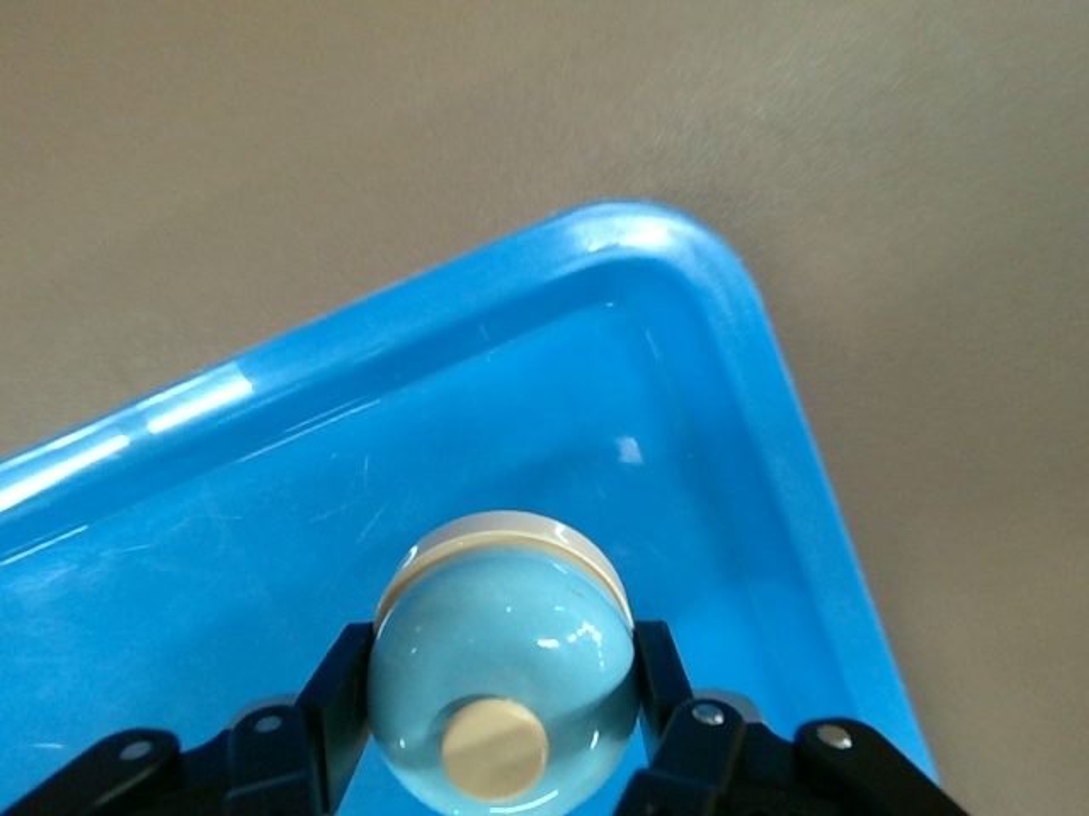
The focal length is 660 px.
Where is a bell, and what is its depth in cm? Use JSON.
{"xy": [511, 606], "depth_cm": 12.5}
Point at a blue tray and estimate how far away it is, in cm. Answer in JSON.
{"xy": [223, 510], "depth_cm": 19.0}
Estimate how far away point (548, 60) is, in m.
0.18
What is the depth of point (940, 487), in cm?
19.9
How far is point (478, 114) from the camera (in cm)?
18.0
